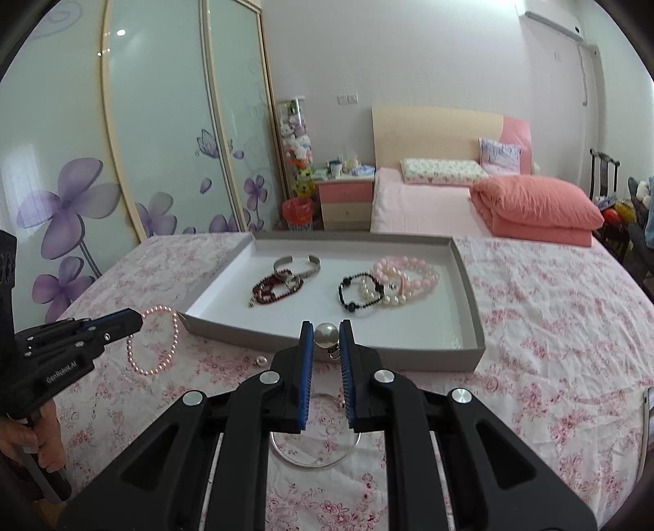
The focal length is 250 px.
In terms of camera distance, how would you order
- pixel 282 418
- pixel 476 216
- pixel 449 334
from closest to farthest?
1. pixel 282 418
2. pixel 449 334
3. pixel 476 216

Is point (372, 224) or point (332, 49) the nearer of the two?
point (372, 224)

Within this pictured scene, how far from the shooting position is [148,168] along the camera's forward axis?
35.36 inches

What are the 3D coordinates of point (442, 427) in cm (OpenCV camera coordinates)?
(3.7, 5.1, 6.1)

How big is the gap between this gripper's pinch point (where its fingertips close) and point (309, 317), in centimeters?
15.6

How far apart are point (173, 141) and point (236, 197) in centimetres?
63.5

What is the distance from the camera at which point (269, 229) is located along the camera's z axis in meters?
2.127

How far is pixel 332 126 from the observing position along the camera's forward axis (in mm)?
1995

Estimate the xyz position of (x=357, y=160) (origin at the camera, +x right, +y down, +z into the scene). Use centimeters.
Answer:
(26.5, -91.8, 206.4)

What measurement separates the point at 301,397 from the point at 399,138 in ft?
7.196

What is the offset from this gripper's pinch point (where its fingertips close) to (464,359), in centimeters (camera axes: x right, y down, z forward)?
(11.7, 4.4, 5.2)

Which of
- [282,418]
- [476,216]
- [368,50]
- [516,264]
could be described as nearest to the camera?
[282,418]

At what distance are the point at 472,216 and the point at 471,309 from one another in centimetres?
117.1

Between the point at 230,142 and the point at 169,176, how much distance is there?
59.2 centimetres

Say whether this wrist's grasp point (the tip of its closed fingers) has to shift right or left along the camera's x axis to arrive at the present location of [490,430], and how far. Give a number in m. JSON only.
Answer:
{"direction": "right", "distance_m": 0.045}

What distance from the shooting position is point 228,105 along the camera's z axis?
4.531 ft

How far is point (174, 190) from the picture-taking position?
1095 mm

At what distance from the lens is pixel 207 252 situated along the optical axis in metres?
0.462

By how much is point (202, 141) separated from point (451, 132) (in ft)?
6.201

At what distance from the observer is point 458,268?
0.293 meters

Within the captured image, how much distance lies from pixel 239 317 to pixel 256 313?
0.022 meters

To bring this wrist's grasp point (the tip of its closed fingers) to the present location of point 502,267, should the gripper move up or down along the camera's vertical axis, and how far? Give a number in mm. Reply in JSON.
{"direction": "up", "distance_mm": 33}

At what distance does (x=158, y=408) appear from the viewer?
18.3 centimetres

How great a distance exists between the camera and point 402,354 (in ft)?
0.629

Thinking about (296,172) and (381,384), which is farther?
(296,172)

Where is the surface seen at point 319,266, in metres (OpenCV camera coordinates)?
(-0.011, 0.001, 0.352)

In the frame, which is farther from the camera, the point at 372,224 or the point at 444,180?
the point at 444,180
